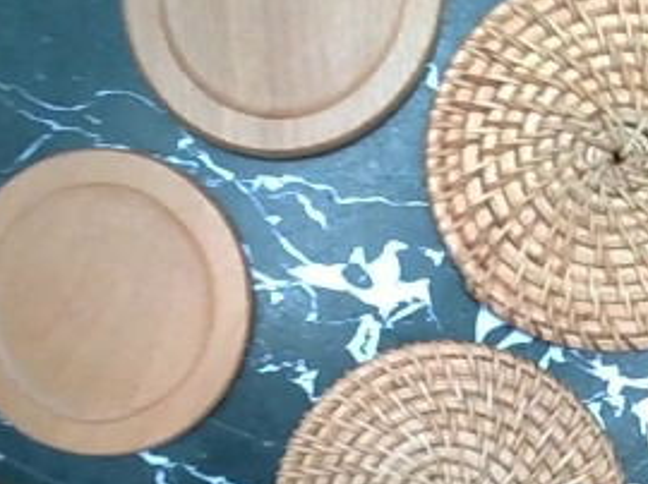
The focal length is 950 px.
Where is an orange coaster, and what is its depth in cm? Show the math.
Location: (99, 283)
Endpoints: (102, 152), (102, 454)
Apparent span = 454 - 152 = 302 px
True span: about 8.7 cm
Depth = focal length * true span / apparent span = 950 * 8.7 / 302 = 27.4 cm
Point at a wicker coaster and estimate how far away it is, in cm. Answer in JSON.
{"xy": [632, 128], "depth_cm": 25.4}
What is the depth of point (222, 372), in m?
0.27
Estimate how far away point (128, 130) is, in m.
0.28
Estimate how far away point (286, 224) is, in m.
0.27
